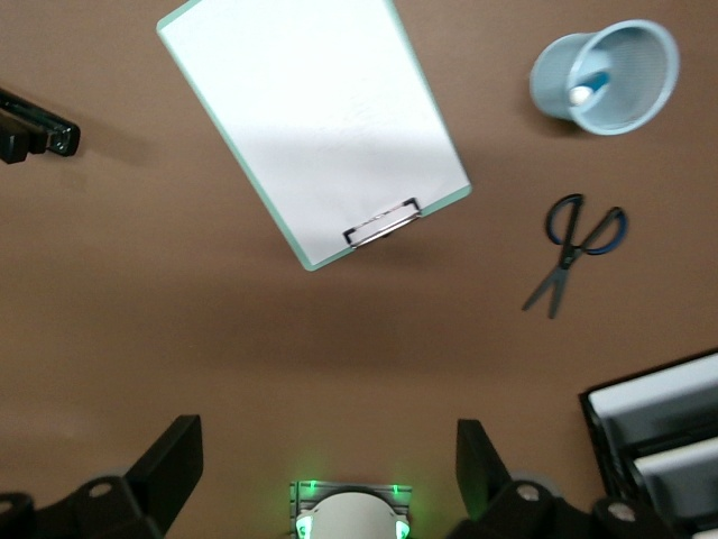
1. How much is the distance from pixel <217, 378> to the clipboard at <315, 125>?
0.375 metres.
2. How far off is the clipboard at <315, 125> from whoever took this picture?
0.474 metres.
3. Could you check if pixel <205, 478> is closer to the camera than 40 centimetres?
No.
